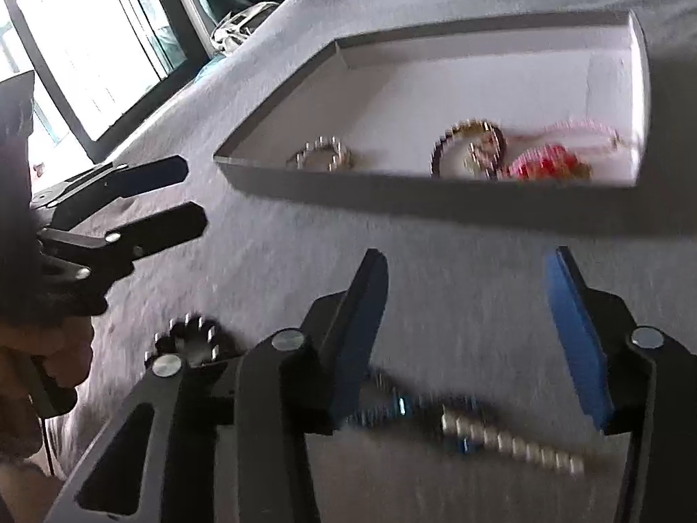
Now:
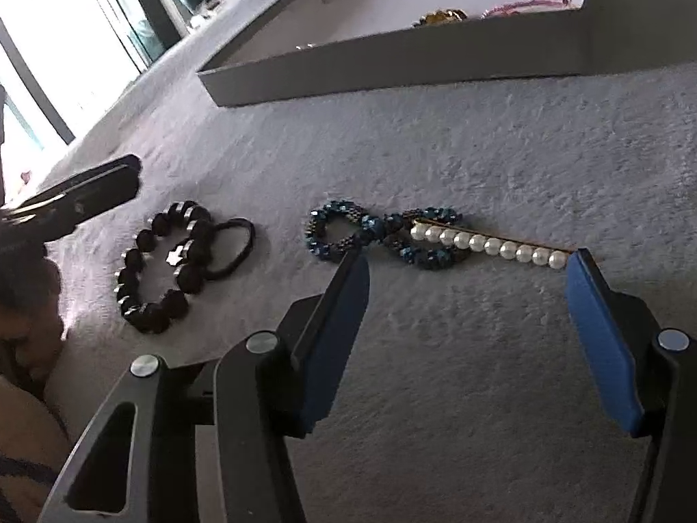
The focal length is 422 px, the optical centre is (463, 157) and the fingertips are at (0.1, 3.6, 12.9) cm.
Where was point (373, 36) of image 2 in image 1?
[405, 176]
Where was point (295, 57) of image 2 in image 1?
[317, 175]
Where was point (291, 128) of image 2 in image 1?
[314, 247]
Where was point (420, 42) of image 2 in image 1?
[455, 191]
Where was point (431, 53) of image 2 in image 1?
[467, 202]
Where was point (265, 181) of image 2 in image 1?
[288, 312]
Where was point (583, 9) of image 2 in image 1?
[636, 184]
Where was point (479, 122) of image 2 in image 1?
[514, 289]
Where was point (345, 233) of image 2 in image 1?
[375, 403]
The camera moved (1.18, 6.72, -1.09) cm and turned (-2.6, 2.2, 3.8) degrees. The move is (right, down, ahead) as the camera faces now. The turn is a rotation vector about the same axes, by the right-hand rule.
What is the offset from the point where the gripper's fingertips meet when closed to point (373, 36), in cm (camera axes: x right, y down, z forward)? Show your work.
In image 1: (405, 176)
Lens distortion: small
With the camera's turn undone = (405, 176) rotated by (2.6, -2.2, -3.8) degrees = (389, 161)
Shift in y = 161 − 36 = 125 px
Pixels from centre = 161 − 157 = 4 px
Depth = (focal length × move down − pixels from centre × move ahead) / shift = (422 × 6.72 − 4 × (-1.09)) / 125 = (2835.84 − (-4.36)) / 125 = 2840.2 / 125 = 22.7 cm
Right of the camera ≈ -5.0 cm
Down from the camera ≈ -6.8 cm
Offset = (right, down, depth) − fingertips = (-5.0, -6.8, 22.7) − (0.1, 3.6, 12.9) = (-5.1, -10.4, 9.8) cm
Between the fingers? no
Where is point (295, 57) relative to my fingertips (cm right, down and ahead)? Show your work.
In image 1: (317, 175)
Lens distortion: too large to triangulate
Depth ≈ 24.2 cm
Right of the camera ≈ -10.4 cm
Down from the camera ≈ -6.2 cm
Offset = (right, down, depth) − fingertips = (-10.4, -6.2, 24.2) − (0.1, 3.6, 12.9) = (-10.5, -9.8, 11.3) cm
Between the fingers? no
